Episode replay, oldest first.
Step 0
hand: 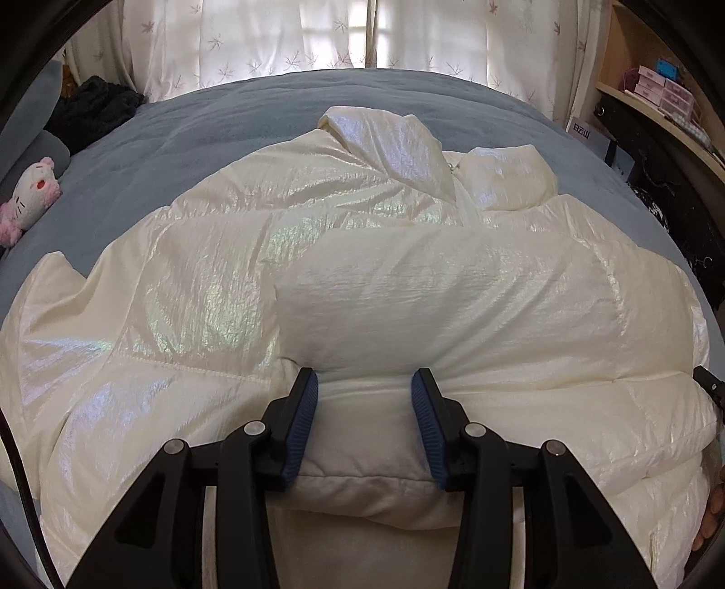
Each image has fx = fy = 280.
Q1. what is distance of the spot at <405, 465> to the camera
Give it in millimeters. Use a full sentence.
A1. The estimated depth of the spot at <405, 465> from the camera is 86 millimetres.

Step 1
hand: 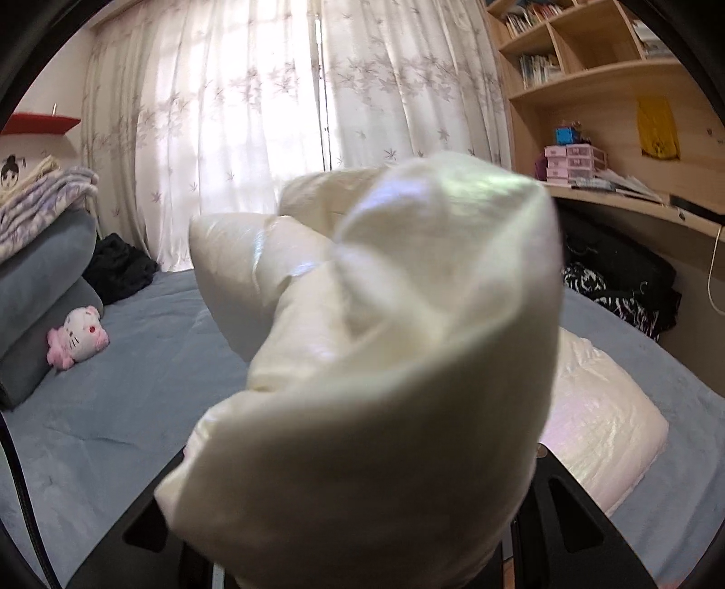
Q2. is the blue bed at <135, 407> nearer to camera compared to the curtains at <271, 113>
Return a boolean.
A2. True

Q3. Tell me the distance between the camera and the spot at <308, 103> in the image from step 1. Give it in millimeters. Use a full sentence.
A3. From the lens, the spot at <308, 103> in the image from step 1 is about 1018 millimetres away.

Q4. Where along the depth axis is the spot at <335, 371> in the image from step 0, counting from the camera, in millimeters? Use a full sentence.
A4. The distance from the camera to the spot at <335, 371> in the image from step 0 comes out to 112 millimetres.

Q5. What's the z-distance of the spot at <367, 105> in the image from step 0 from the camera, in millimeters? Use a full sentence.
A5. The distance between the lens and the spot at <367, 105> in the image from step 0 is 374 millimetres.

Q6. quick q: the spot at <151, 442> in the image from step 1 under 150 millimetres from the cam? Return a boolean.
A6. False

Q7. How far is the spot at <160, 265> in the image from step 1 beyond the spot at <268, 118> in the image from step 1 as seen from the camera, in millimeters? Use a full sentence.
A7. With the spot at <268, 118> in the image from step 1 set to zero depth, the spot at <160, 265> in the image from step 1 sits at 155 millimetres.

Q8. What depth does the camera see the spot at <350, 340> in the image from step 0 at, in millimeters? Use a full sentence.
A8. The spot at <350, 340> in the image from step 0 sits 113 millimetres from the camera.

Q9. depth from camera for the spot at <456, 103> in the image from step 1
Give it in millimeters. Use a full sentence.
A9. In camera coordinates, the spot at <456, 103> in the image from step 1 has a depth of 994 millimetres.

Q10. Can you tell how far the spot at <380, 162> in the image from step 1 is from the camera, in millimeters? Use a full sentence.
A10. The spot at <380, 162> in the image from step 1 appears at a camera distance of 1158 millimetres.

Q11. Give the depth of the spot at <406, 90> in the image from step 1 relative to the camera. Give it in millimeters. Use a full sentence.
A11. The spot at <406, 90> in the image from step 1 has a depth from the camera of 1006 millimetres.

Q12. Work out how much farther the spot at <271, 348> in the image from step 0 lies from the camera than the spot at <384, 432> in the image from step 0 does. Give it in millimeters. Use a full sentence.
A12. From the camera, the spot at <271, 348> in the image from step 0 is more distant than the spot at <384, 432> in the image from step 0 by 20 millimetres.

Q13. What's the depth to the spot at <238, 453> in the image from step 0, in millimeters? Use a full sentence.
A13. The estimated depth of the spot at <238, 453> in the image from step 0 from the camera is 63 millimetres.

